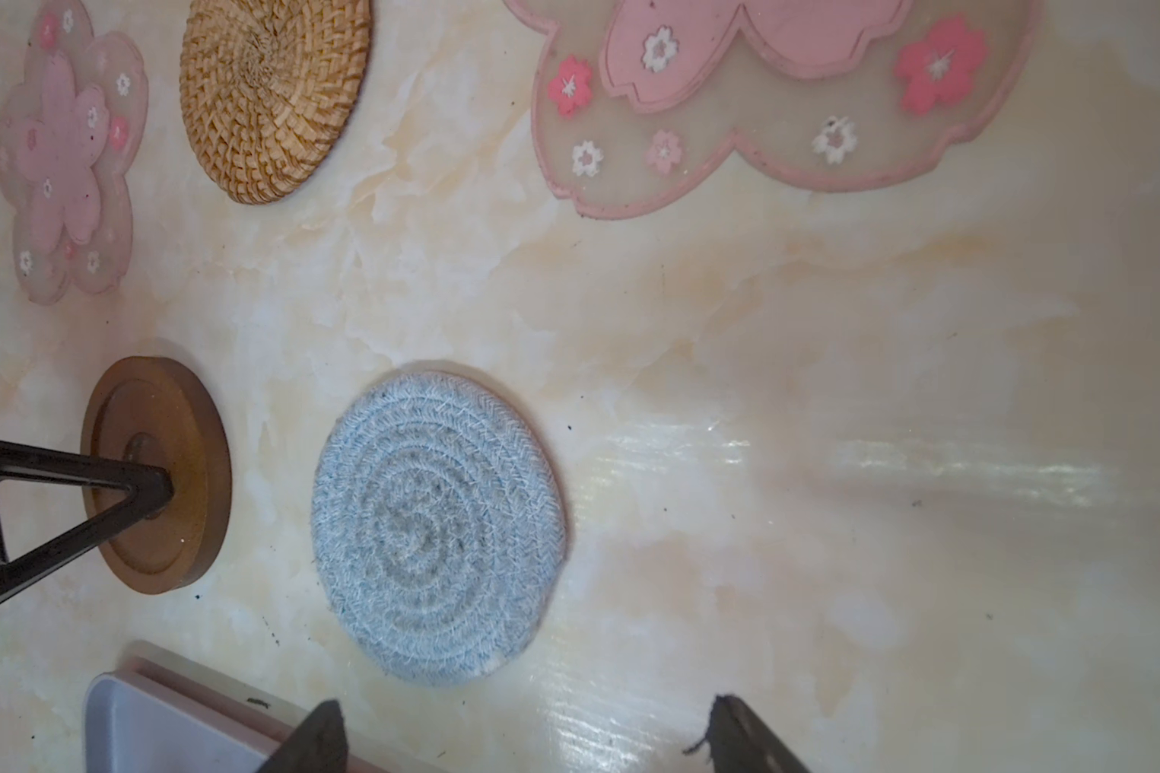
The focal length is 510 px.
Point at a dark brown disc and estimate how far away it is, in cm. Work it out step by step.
Position in the image: (151, 420)
Edge pixels: (138, 357), (180, 587)
Size in pixels = √((180 - 138)² + (587 - 357)²) = 234 px
Physical size ≈ 10.5 cm
Depth = focal length · physical size / size in pixels = 510 · 10.5 / 234 = 22.9 cm
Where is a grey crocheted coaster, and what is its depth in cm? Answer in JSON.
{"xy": [436, 499], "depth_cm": 17.9}
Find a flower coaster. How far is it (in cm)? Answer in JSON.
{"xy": [841, 90], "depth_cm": 12.6}
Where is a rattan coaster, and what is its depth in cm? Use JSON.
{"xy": [273, 58], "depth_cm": 20.3}
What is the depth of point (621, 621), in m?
0.158
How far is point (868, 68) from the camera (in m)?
0.123
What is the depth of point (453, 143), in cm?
17.5
